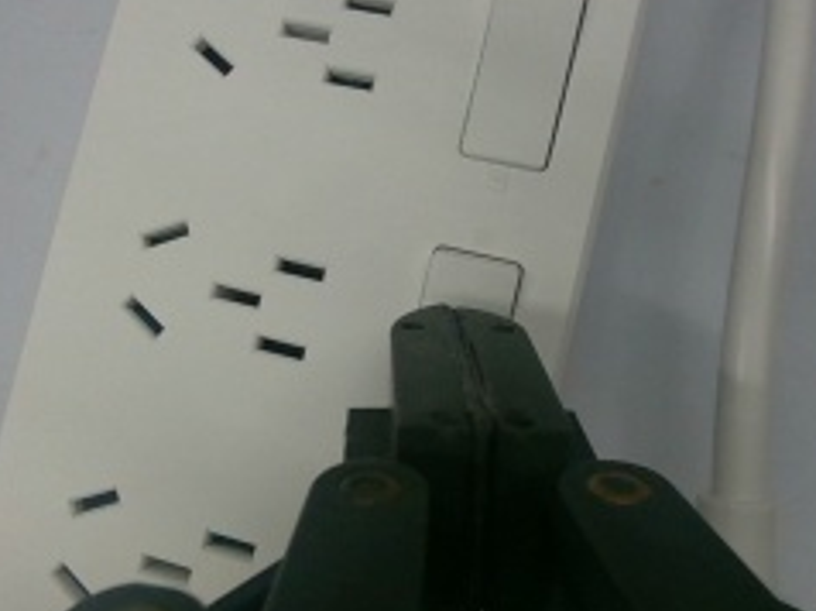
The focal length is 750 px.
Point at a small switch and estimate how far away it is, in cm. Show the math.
Position in the image: (536, 15)
Endpoints: (483, 62), (566, 82)
Apparent size = √((566 − 483)² + (82 − 62)²) = 85 px
Physical size ≈ 1.3 cm
Distance = focal length × physical size / apparent size = 750 × 1.3 / 85 = 11.5 cm
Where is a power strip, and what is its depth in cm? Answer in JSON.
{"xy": [348, 139], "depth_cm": 11.9}
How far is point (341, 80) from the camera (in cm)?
12.3
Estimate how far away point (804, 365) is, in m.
0.129
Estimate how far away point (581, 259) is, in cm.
11.2
